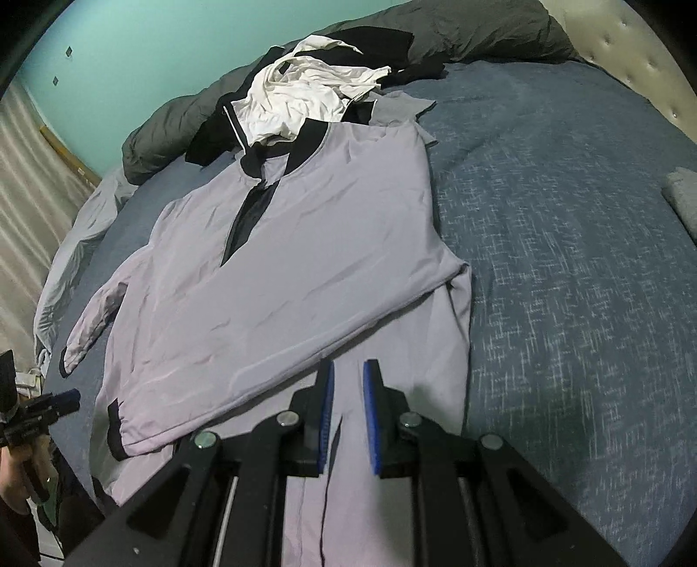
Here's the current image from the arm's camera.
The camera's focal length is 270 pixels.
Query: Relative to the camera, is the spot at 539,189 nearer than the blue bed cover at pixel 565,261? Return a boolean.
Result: false
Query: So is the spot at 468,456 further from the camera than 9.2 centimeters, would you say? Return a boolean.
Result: false
